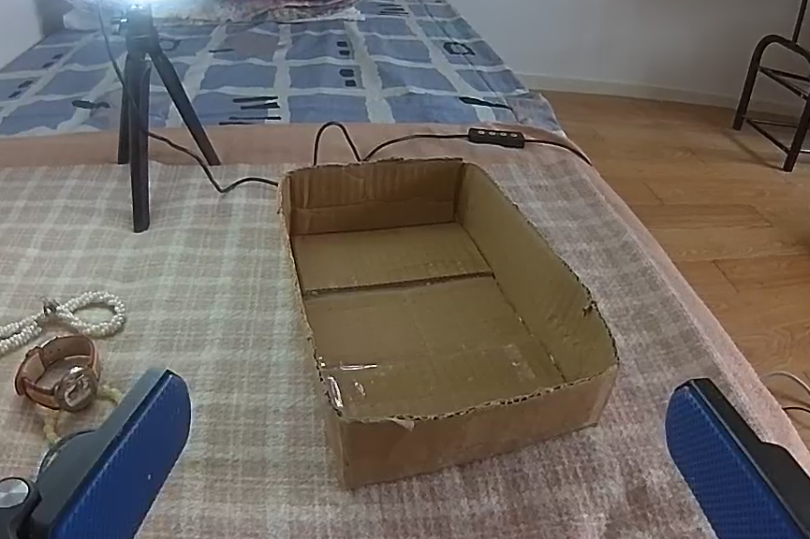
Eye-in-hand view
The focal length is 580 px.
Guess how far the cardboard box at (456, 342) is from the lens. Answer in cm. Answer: 39.3 centimeters.
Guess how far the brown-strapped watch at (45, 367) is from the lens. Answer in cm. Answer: 32.1 centimeters.
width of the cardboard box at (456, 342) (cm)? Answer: Close to 18.7 centimeters.
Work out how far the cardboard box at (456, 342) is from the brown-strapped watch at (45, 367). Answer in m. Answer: About 0.290 meters, straight-line.
